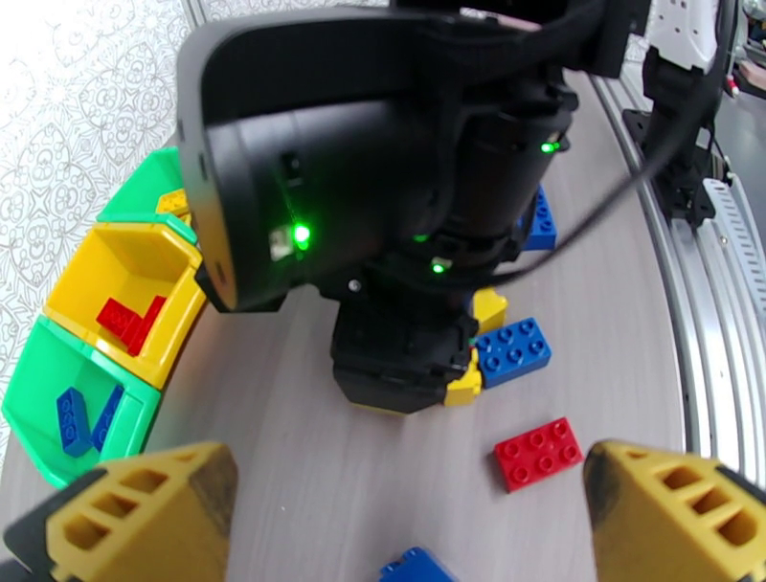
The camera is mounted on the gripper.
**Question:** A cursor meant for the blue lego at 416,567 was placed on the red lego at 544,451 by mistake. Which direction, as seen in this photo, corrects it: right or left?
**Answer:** left

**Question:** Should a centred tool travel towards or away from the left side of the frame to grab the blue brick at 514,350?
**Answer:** away from

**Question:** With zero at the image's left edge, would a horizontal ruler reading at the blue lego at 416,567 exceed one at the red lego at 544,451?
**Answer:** no

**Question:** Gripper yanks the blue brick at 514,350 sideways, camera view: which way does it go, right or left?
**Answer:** left

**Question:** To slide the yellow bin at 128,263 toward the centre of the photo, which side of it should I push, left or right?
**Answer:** left

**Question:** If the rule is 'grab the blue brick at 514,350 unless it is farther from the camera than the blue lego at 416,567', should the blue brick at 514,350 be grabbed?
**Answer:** no

